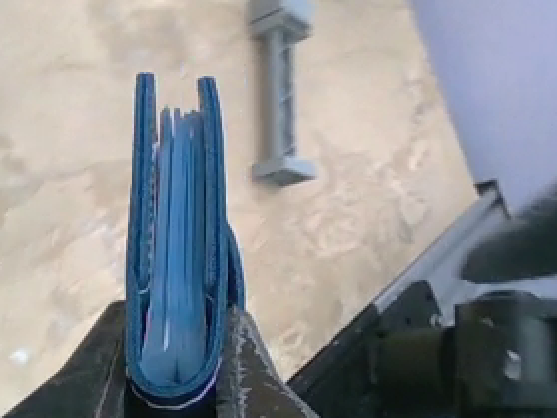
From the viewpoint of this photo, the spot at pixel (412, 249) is 0.667 m away.
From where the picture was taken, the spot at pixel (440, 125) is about 0.751 m away.
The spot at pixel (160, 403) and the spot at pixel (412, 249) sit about 0.575 m from each other.
